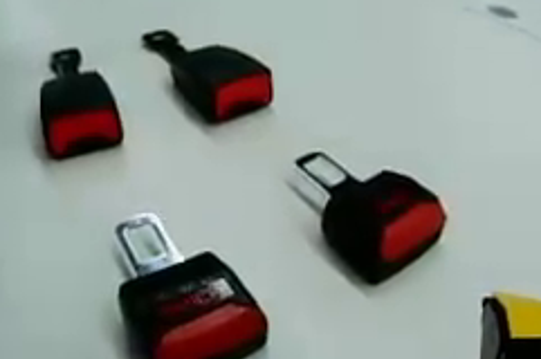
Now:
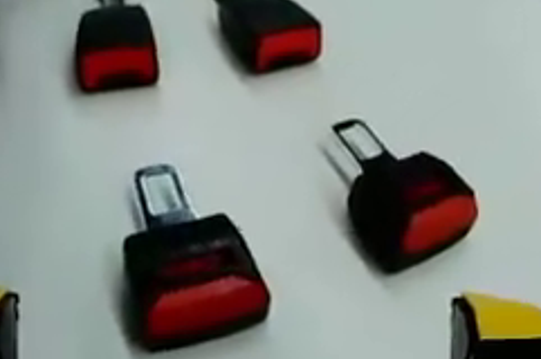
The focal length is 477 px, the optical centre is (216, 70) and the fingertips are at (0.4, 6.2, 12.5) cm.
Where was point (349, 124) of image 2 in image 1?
[311, 157]
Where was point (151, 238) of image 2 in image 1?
[144, 284]
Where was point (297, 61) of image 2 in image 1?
[252, 107]
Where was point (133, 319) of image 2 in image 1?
out of view
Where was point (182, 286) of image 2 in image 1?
[182, 323]
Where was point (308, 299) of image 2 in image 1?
[300, 319]
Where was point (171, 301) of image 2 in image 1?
[174, 338]
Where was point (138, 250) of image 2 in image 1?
[133, 296]
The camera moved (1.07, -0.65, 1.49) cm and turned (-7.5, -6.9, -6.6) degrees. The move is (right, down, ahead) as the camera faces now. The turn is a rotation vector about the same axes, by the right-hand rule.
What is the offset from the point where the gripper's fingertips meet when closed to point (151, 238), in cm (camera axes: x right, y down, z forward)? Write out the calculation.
Match in image 1: (144, 284)
Lens distortion: too large to triangulate
Estimated depth ≈ 18.0 cm
Right of the camera ≈ -2.6 cm
Down from the camera ≈ 6.7 cm
From the fingertips = (right, down, depth) - fingertips = (-2.6, 6.7, 18.0) - (0.4, 6.2, 12.5) = (-3.0, 0.5, 5.5) cm
Between the fingers? no
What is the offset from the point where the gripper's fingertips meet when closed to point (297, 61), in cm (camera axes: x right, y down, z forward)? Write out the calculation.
Match in image 1: (252, 107)
Lens distortion: small
Without the rotation = (252, 107) rotated by (7.5, 6.9, 6.6) degrees = (309, 52)
Parallax in x = 309 - 297 = 12 px
Pixels from centre = 309 - 216 = 93 px
Depth = (focal length · move right - pixels from centre · move ahead) / parallax = (477 · 1.07 - 93 · 1.49) / 12 = (510.39 - 138.57) / 12 = 371.82 / 12 = 31.0 cm
Right of the camera = (x - centre x) · depth / focal length = (297 - 216) · 31.0 / 477 = 5.3 cm
Down from the camera = (y - centre y) · depth / focal length = (61 - 70) · 31.0 / 477 = -0.6 cm
From the fingertips = (right, down, depth) - fingertips = (5.3, -0.6, 31.0) - (0.4, 6.2, 12.5) = (4.9, -6.8, 18.5) cm
Between the fingers? no
